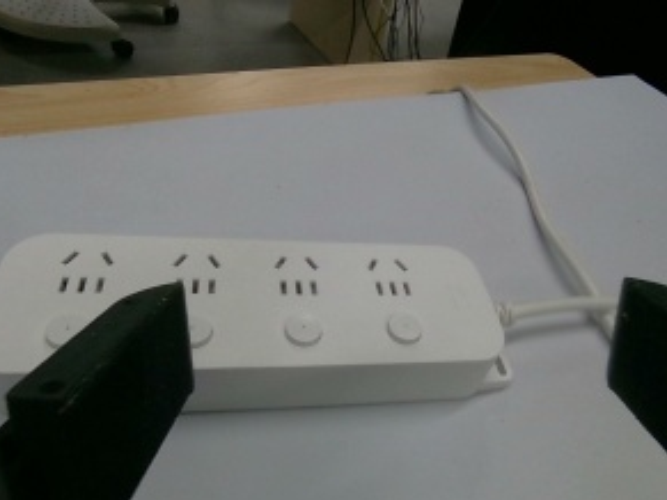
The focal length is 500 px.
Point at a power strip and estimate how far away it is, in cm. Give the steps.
Position in the image: (333, 324)
Edges: (237, 406), (243, 241)
Span in pixels = √((243 - 237)² + (406 - 241)²) = 165 px
Actual span ≈ 7.1 cm
Distance from the camera = focal length × actual span / span in pixels = 500 × 7.1 / 165 = 21.5 cm
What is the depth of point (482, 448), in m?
0.211
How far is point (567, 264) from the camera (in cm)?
29.7
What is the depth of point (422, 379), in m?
0.205
